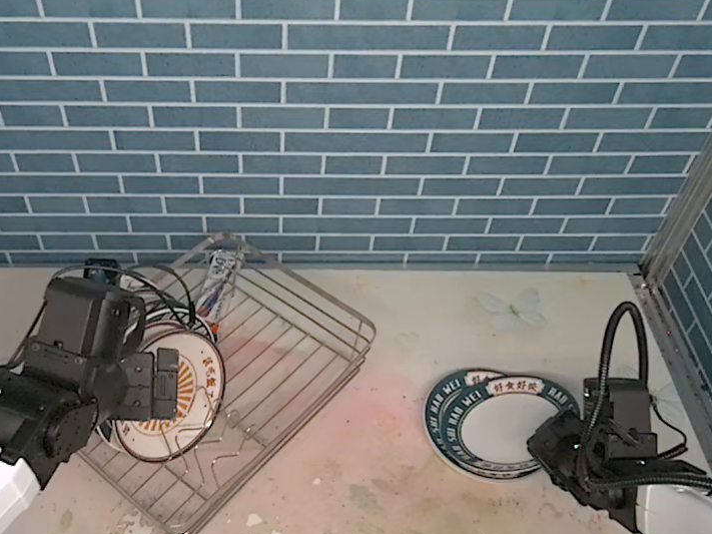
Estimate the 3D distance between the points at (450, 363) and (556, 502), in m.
0.257
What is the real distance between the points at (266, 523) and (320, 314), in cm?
31.0
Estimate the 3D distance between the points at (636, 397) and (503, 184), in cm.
50.9
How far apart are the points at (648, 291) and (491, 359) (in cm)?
34.7
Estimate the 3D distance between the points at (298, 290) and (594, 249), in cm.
54.2
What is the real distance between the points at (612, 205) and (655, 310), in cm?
19.9
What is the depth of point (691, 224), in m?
1.178
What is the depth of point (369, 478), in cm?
98.8
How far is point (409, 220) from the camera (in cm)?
120.8
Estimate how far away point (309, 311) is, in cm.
108.6
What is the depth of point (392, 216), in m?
1.193
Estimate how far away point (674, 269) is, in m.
1.243
